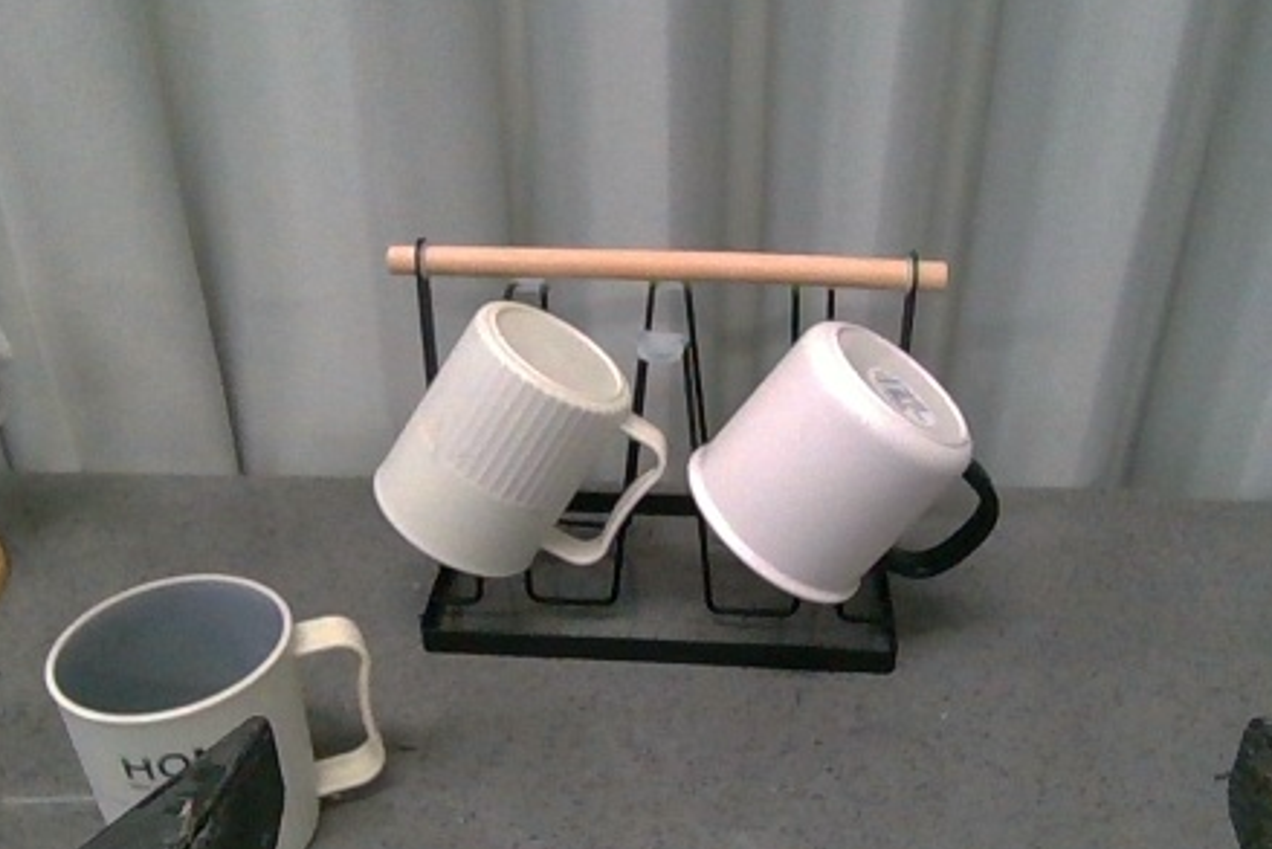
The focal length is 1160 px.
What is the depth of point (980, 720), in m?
0.514
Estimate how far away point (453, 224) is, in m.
0.625
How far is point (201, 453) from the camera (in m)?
0.701
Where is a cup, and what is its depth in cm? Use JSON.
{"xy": [169, 662], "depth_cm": 44.2}
